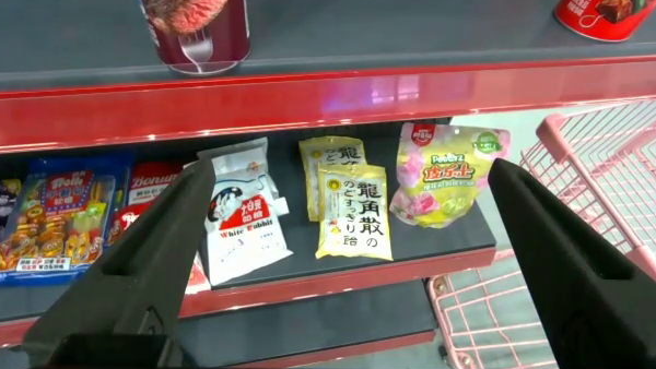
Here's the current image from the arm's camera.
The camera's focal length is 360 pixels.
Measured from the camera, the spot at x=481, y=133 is 56.9cm away.
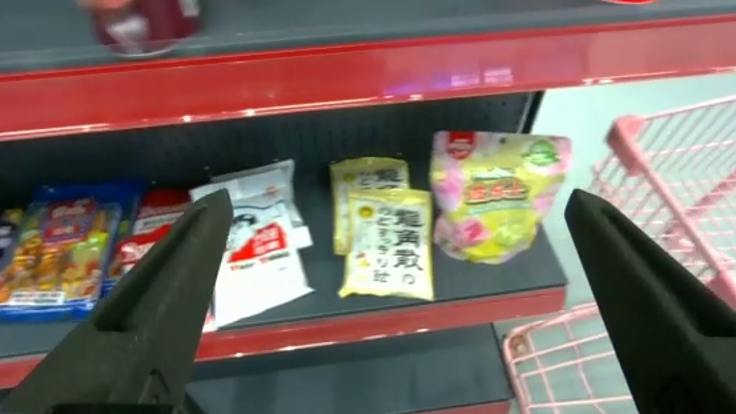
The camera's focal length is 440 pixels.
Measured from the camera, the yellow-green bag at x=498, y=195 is 59.2cm away.
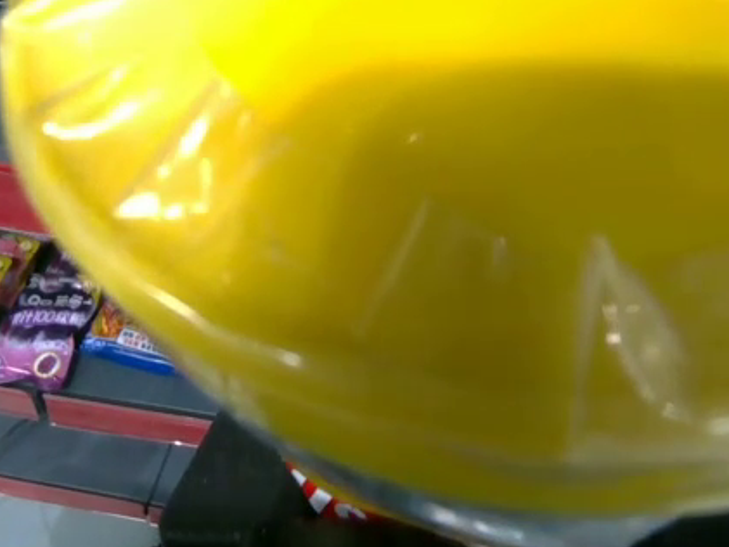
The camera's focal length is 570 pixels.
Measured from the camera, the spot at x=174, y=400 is 68.5cm away.
